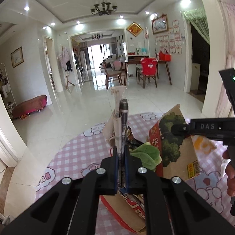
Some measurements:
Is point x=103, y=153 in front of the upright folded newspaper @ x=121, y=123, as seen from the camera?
no

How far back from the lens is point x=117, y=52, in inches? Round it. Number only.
173

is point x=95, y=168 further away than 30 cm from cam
no

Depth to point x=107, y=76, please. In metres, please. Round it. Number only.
2.72

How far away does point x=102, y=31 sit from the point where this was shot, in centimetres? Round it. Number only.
320

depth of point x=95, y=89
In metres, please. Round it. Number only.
2.99

